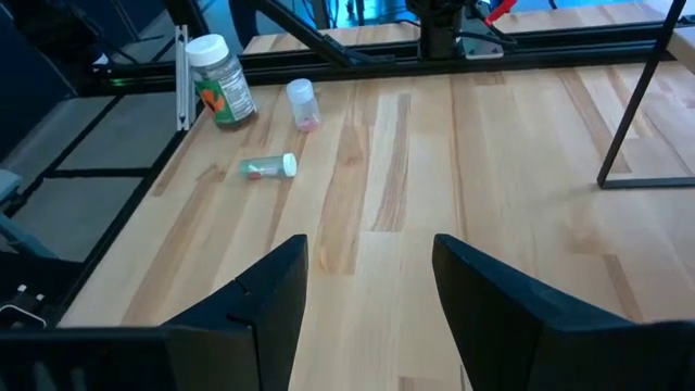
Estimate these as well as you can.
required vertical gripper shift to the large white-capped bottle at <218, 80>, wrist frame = Up by 0.031 m.
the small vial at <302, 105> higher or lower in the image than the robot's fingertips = Higher.
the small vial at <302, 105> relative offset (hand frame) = Left by 0.065 m, up by 0.001 m, forward by 0.353 m.
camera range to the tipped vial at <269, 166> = 0.410 m.
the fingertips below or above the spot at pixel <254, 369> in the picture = Above.
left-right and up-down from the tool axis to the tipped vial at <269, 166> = Left by 0.099 m, down by 0.062 m.
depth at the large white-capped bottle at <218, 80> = 0.439 m.
